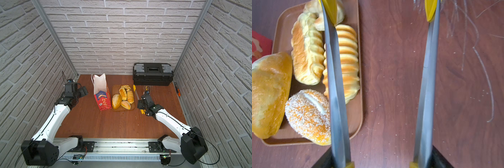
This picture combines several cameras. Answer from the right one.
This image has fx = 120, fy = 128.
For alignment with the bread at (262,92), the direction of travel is left.
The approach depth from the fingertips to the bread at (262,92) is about 96 mm.
